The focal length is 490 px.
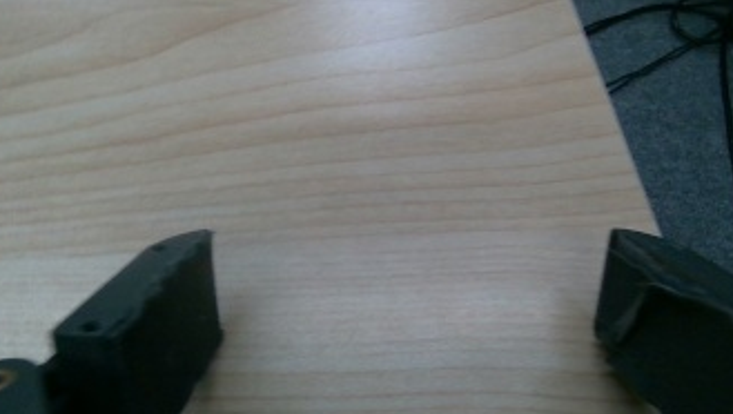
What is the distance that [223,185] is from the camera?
0.123 m

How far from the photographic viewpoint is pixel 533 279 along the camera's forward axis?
11.0cm

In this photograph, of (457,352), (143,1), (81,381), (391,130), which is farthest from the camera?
(143,1)

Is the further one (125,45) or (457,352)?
(125,45)

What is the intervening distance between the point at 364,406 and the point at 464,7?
12.4 cm

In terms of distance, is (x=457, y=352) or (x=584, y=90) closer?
(x=457, y=352)

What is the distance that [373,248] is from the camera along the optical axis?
0.374 ft

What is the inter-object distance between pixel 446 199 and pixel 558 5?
8.3cm

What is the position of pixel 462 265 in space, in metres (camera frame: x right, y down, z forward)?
(0.022, 0.014, 0.111)

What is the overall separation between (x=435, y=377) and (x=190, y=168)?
80 millimetres

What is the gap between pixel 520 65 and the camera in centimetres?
14.3

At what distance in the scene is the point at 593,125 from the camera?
0.430ft

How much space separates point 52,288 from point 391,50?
0.360 ft

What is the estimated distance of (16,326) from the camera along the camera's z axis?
10.5 cm

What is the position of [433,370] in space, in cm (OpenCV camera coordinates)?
(1.4, 3.4, 10.0)

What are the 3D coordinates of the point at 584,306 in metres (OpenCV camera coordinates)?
(0.049, 0.022, 0.107)

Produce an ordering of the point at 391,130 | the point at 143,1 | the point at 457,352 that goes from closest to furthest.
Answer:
the point at 457,352, the point at 391,130, the point at 143,1

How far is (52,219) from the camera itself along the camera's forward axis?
0.119 metres

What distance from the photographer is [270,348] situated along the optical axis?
102 millimetres

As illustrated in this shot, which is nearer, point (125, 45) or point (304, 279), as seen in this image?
point (304, 279)

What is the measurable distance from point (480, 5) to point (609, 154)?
0.214ft

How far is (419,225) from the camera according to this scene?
11.7 cm
